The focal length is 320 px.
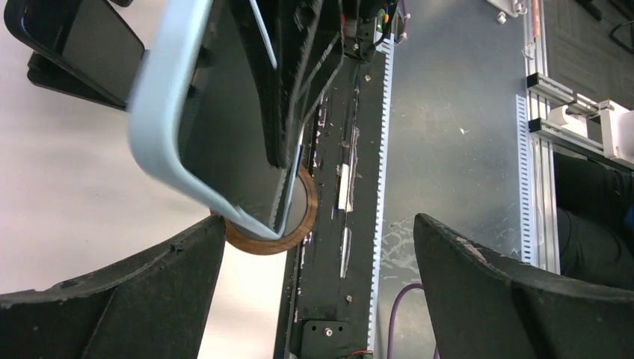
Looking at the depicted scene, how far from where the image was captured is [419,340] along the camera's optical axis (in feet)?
1.631

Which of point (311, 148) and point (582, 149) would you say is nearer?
point (311, 148)

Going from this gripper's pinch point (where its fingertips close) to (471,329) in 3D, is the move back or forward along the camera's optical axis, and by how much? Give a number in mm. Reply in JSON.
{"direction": "back", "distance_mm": 58}

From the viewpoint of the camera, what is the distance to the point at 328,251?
459mm

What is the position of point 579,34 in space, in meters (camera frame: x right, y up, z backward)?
(2.044, 1.155, -2.539)

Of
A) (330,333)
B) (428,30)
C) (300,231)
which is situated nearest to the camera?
(300,231)

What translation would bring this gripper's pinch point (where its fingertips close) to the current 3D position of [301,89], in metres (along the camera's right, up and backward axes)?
(-0.009, 0.067, -0.022)

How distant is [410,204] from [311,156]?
0.618 ft

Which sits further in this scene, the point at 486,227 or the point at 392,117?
the point at 486,227

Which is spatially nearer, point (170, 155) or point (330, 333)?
point (170, 155)

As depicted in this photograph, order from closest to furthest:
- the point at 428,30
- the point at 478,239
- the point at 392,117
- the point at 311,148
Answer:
the point at 311,148
the point at 392,117
the point at 478,239
the point at 428,30

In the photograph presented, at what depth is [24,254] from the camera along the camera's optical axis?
1.050ft

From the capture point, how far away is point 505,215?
0.631m

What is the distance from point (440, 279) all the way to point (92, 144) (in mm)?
396

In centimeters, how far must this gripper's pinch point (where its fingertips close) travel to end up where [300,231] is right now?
12.4

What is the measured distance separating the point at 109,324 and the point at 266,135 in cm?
11.8

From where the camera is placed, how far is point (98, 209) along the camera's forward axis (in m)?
0.353

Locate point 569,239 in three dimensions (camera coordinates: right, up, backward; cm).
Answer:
(55.4, -13.3, -71.7)

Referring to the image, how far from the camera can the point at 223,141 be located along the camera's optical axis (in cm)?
12.0

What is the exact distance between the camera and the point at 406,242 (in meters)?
0.516

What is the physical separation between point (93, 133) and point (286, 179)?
0.921 ft

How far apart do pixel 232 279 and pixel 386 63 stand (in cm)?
43.1

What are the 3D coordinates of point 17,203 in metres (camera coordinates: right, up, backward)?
(-0.309, -0.024, -0.325)

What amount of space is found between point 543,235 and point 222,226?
0.740 meters

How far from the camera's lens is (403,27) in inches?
23.41

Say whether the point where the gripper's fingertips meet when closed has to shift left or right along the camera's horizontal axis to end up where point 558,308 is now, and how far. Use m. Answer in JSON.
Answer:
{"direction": "right", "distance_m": 0.044}

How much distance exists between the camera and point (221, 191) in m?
0.119
